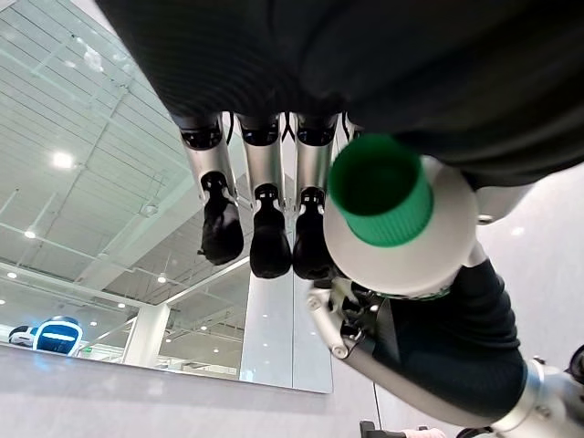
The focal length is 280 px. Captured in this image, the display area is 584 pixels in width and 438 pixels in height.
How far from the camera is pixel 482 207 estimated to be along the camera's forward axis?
0.350 feet

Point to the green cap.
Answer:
(380, 189)

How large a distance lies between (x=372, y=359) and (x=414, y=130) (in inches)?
5.54

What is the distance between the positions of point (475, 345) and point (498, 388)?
0.90 inches

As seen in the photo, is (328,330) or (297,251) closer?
(297,251)

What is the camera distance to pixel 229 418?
0.52 meters

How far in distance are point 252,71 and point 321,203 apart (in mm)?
84

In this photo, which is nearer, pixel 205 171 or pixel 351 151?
pixel 351 151

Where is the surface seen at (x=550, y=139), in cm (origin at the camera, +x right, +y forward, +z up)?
(5.0, 5.6, 1.9)

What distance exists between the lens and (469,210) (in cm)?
8.8

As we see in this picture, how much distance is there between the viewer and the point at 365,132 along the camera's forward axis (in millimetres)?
74

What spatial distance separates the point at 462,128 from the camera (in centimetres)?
5.9

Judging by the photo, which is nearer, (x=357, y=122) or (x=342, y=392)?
(x=357, y=122)

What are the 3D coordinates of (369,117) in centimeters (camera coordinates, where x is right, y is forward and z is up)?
(1.6, 6.5, 2.7)

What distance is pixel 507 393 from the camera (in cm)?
15.2

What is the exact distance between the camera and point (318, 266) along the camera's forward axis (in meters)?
0.12

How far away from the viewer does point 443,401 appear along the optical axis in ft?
0.52

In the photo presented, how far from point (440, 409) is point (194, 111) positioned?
0.623 ft
